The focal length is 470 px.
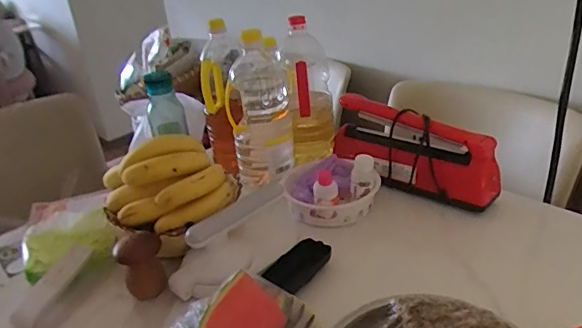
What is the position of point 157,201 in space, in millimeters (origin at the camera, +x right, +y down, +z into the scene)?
(-180, 51, 639)

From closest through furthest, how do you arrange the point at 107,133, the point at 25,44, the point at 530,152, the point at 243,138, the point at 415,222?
the point at 415,222, the point at 243,138, the point at 530,152, the point at 25,44, the point at 107,133

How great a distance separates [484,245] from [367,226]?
0.17 m

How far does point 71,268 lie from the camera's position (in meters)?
0.68

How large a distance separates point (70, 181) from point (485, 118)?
91.6 cm

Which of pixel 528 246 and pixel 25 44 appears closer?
pixel 528 246

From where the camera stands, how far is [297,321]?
549mm

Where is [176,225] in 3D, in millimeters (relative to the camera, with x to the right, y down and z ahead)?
(-162, 87, 669)

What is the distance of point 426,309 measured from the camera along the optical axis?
0.46 meters

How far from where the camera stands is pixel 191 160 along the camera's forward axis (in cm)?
68.0

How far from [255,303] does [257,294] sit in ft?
0.03

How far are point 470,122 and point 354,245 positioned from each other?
479mm

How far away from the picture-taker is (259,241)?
67.2 centimetres

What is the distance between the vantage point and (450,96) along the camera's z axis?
101.4 centimetres

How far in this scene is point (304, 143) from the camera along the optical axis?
89.2 cm

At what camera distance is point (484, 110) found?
1.00 metres

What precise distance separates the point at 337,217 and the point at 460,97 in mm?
464

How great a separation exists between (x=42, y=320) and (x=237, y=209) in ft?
0.97

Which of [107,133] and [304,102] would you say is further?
[107,133]

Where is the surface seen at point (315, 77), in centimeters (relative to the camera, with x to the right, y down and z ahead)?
(4.4, -15.3, 83.8)

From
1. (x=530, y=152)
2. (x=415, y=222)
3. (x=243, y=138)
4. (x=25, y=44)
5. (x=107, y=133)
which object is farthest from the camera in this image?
(x=107, y=133)

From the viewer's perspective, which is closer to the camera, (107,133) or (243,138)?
(243,138)

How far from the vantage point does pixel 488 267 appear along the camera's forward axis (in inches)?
25.18
